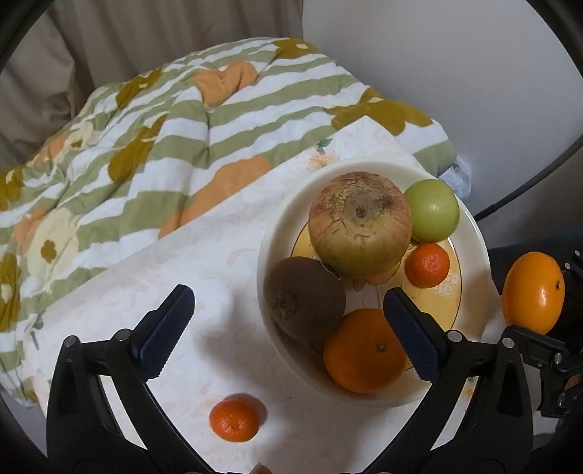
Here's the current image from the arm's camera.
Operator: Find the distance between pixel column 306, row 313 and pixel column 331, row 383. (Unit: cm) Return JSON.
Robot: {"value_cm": 6.0}
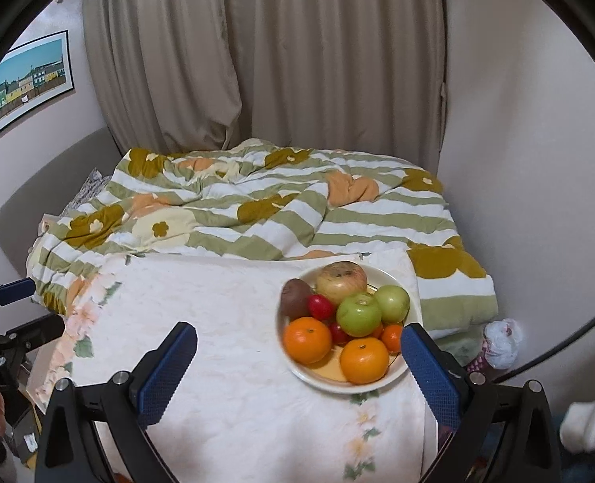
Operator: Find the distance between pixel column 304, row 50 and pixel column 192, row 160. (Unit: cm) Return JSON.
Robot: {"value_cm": 82.2}
